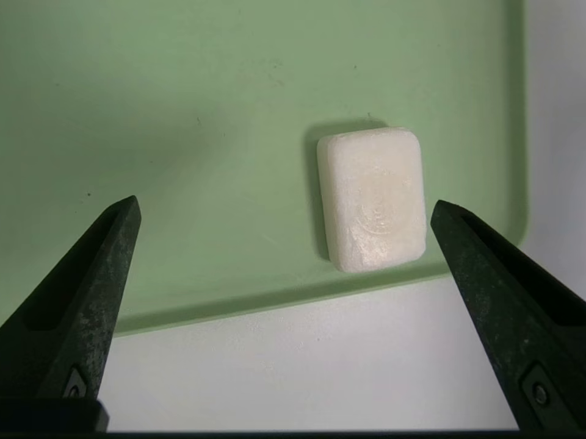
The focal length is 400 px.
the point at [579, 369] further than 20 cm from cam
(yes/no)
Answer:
No.
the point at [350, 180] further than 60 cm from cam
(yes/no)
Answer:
No.
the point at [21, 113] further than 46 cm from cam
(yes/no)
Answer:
No.
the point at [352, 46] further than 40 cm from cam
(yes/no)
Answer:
No.
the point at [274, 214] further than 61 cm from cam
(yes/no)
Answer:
No.
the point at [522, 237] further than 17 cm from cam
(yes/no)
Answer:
Yes.
